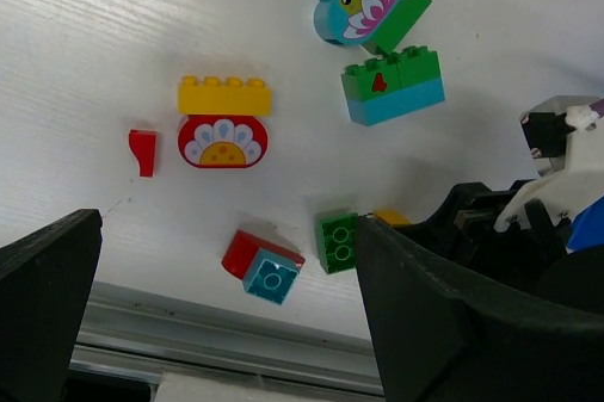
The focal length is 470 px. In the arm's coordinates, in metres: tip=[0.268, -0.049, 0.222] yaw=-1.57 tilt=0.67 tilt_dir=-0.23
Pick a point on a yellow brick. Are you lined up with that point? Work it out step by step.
Yellow brick: at (210, 96)
Where the gripper would land if it went straight down: (189, 135)
Offset right in the picture ≈ 0.015 m
Offset up in the picture ≈ 0.028 m
Picture right, in the arm's axes = (cos(yaw), sin(yaw)) = (cos(-1.57), sin(-1.57)) = (0.001, -1.000)
Picture up, in the arm's axes = (-sin(yaw), cos(yaw)) = (1.000, 0.001)
Move = offset right * picture right + offset up * picture up = 0.015 * (0.001, -1.000) + 0.028 * (1.000, 0.001) = (0.028, -0.015) m
Target = tip + move = (0.268, -0.049) + (0.028, -0.015) = (0.296, -0.064) m
Length of the move = sqrt(0.028^2 + (-0.015)^2) = 0.032 m
Lined up (within 0.02 m)? 0.032 >= 0.02, so no
